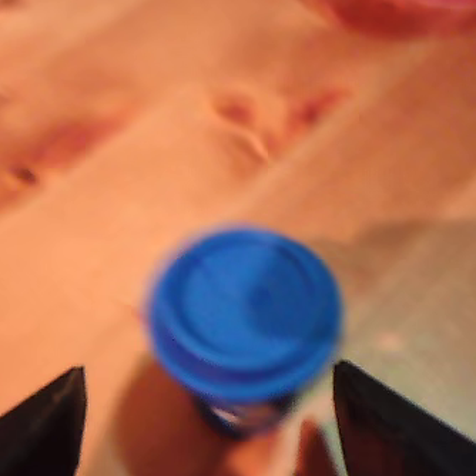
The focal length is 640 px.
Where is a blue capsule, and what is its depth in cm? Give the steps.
Pixel: (245, 312)
Opposite edges: (180, 253), (312, 382)
Apparent size = sqrt((312 - 180)**2 + (382 - 253)**2) = 185 px
Actual size ~ 3.4 cm
Depth = focal length * actual size / apparent size = 640 * 3.4 / 185 = 11.8 cm
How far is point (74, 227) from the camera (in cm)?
18.5
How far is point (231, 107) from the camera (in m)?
0.21
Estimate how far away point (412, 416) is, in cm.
10.1
